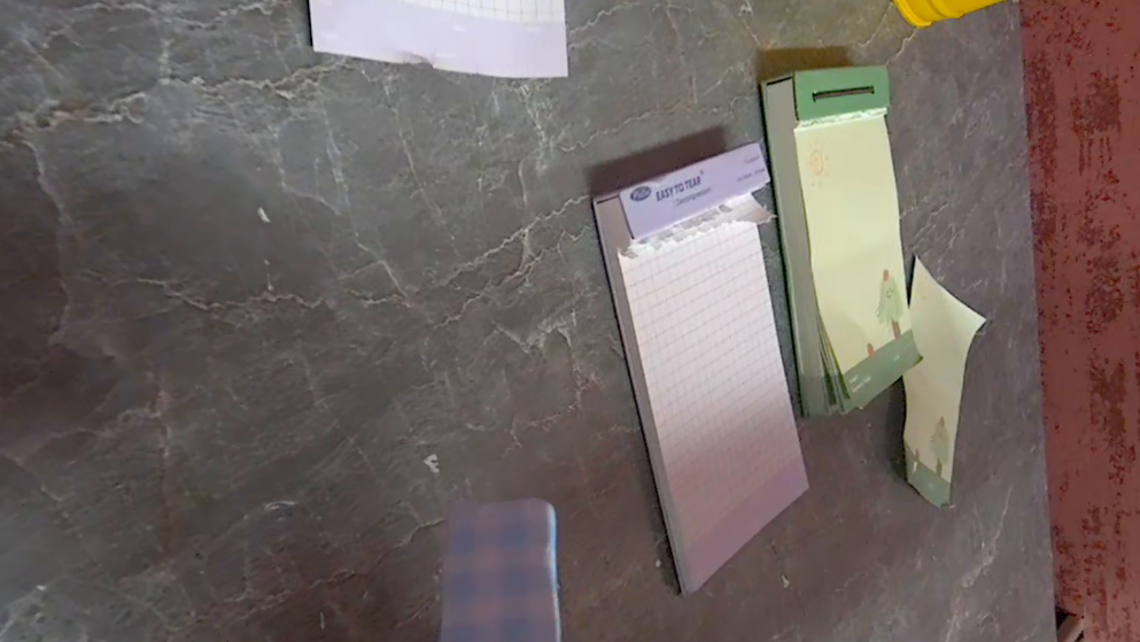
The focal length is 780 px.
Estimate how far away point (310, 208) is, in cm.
20.4
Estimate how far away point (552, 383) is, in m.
0.259
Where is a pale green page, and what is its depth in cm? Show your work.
Location: (945, 325)
Edges: (920, 493), (949, 294)
Size in pixels = sqrt((949 - 920)**2 + (493 - 294)**2) = 201 px
Physical size ~ 11.8 cm
Depth = focal length * physical size / size in pixels = 780 * 11.8 / 201 = 45.8 cm
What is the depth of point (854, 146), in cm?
36.9
